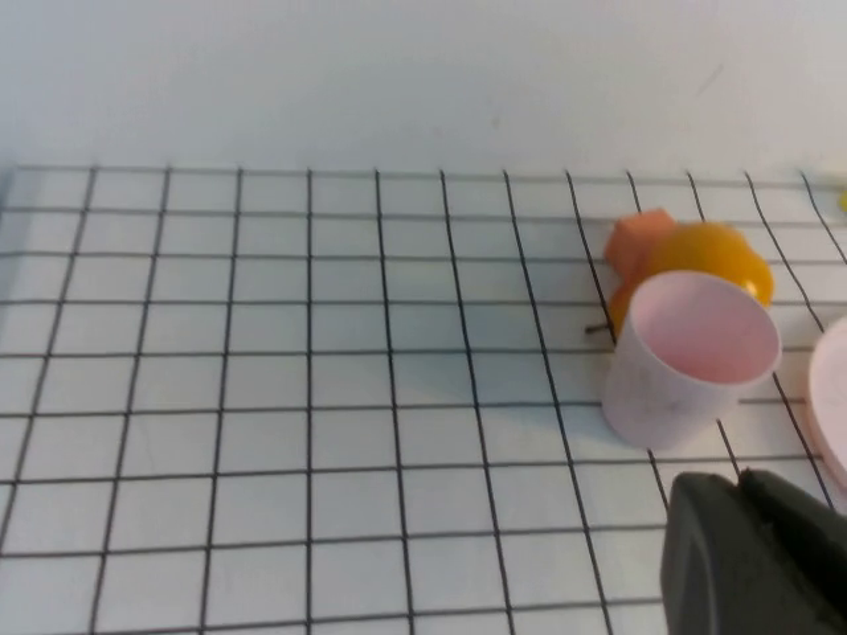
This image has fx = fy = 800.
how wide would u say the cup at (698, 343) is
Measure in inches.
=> Somewhere near 2.8 in.
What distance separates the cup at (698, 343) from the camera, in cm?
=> Maybe 47.4 cm.
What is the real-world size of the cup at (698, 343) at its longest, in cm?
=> I'd say 10.2 cm.
